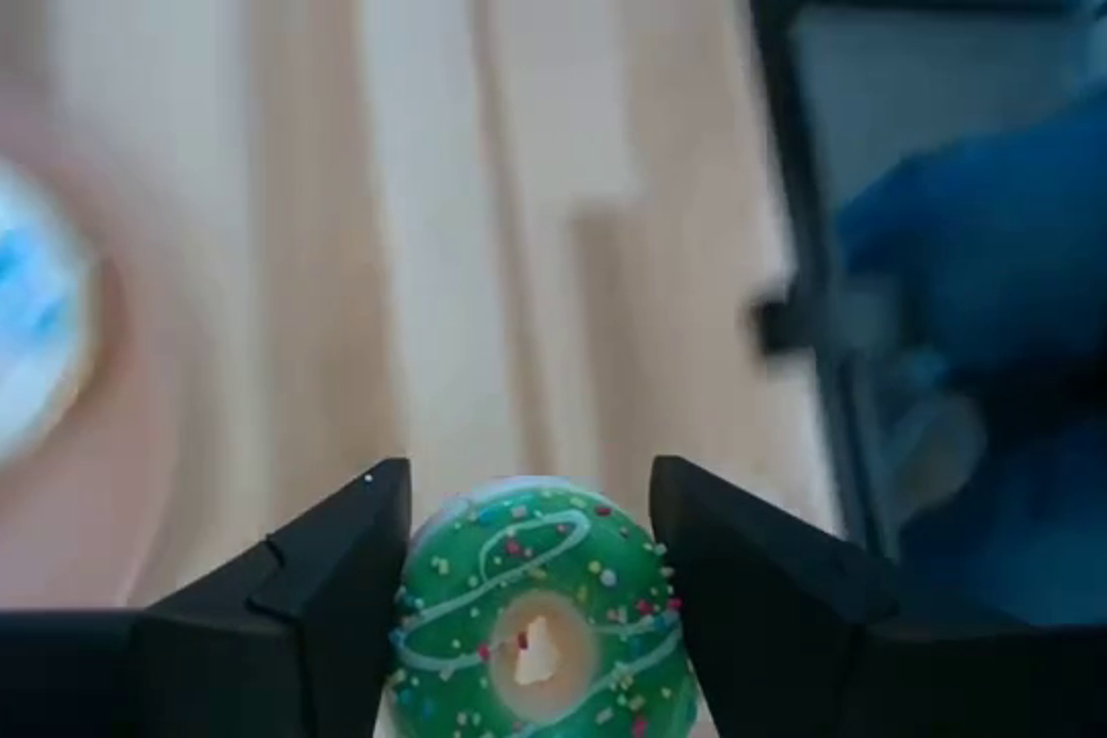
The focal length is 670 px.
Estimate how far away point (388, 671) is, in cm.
8.8
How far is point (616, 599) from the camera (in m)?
0.089
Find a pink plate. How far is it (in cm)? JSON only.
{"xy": [42, 542], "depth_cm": 16.6}
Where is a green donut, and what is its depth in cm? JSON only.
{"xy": [534, 564], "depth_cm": 8.9}
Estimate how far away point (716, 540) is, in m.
0.082
